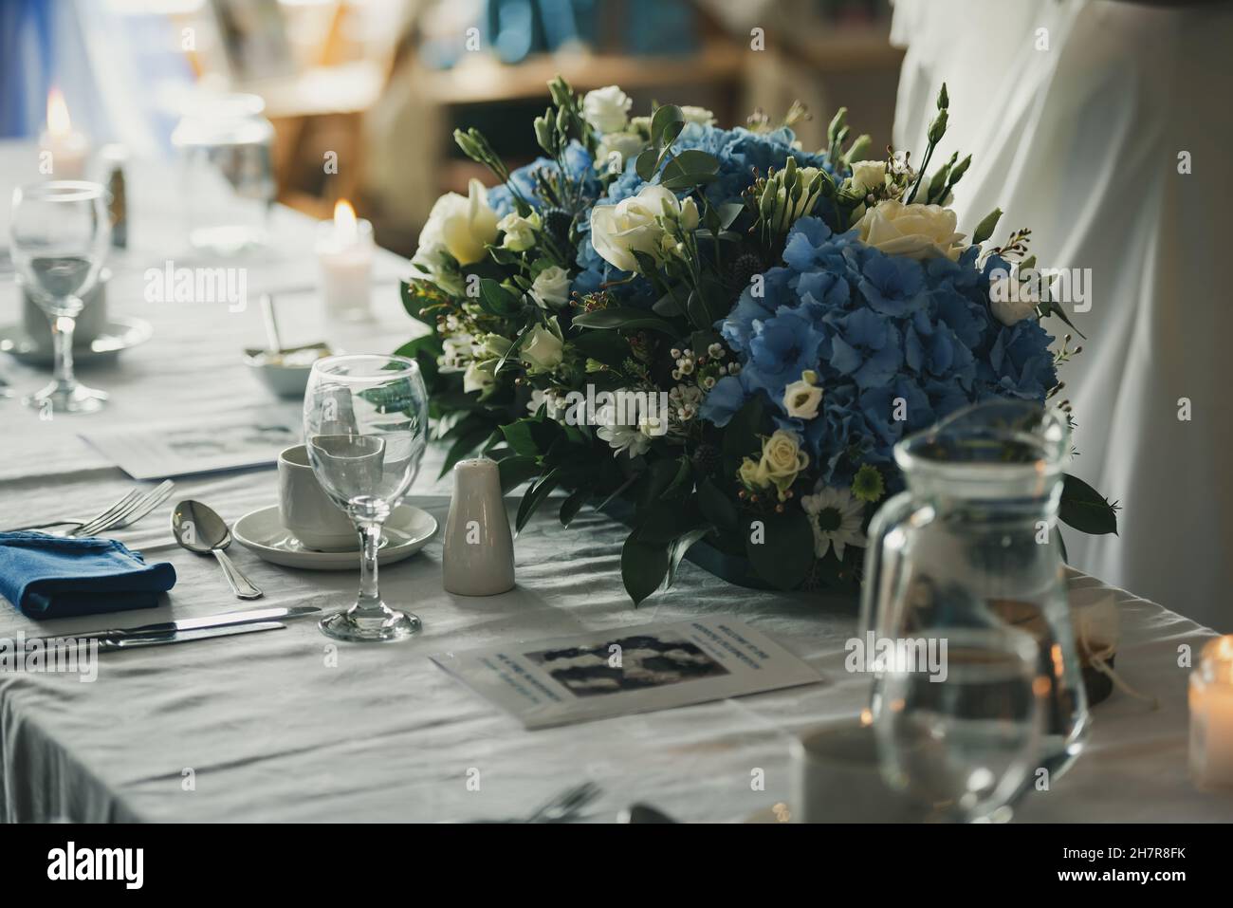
Operator: In person, which is bigger, the wine glass at [366, 465] or the folded paper card at [625, 670]?
Robot: the folded paper card
Operator: Before the grasp: does the white salt shaker fit within a 0.082m grip aperture? (yes/no)
Robot: yes
Operator: Figure out the length of the white saucer at [296, 554].
Robot: 0.12m
Operator: Could you tell me how long the white salt shaker is in the real world?
Robot: 0.08m
